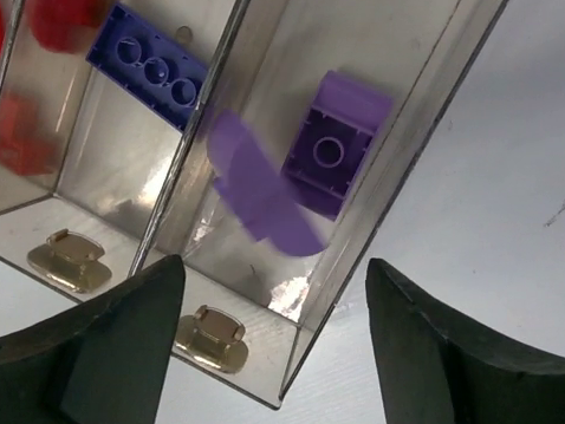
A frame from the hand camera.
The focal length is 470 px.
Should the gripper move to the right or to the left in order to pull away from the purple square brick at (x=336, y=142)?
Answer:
Left
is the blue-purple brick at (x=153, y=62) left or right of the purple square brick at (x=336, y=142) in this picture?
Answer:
Left
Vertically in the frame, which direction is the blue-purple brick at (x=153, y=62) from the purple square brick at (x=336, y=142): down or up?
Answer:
Up
